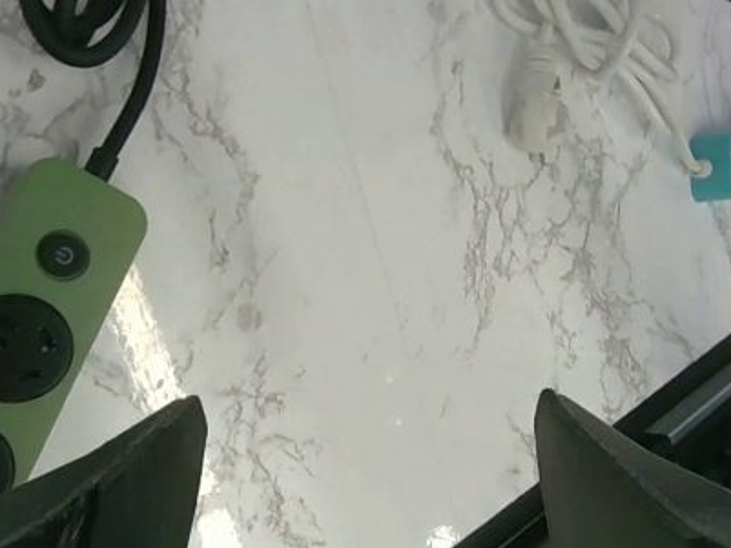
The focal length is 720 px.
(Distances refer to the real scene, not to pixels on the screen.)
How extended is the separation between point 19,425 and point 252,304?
4.45 inches

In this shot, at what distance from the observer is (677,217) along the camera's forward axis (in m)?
0.521

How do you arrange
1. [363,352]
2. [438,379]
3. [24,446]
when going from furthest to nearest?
[438,379] → [363,352] → [24,446]

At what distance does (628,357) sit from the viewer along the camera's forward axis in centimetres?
48.8

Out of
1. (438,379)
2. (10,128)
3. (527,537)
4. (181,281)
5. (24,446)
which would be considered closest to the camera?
(24,446)

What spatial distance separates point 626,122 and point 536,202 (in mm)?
106

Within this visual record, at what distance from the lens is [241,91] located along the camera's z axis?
1.056 ft

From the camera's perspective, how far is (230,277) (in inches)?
12.50

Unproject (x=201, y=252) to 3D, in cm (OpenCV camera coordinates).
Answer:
(-7.0, -0.9, 31.0)

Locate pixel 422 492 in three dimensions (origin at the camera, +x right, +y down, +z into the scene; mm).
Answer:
(31, 119, 380)

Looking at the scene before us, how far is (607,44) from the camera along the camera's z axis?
457 millimetres

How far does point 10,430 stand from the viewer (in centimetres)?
23.9

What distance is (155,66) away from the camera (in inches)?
11.28

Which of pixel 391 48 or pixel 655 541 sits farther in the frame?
pixel 391 48

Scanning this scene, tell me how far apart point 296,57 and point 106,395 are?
17.4 cm

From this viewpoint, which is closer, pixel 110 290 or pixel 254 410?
pixel 110 290

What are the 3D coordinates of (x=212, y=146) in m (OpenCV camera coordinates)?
(-0.066, -0.055, 0.313)

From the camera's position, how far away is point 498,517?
16.43 inches

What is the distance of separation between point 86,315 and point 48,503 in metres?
0.177

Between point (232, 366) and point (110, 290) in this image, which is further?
point (232, 366)

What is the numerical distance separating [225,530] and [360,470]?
0.075m

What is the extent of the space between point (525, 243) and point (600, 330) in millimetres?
92

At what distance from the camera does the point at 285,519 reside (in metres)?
0.332
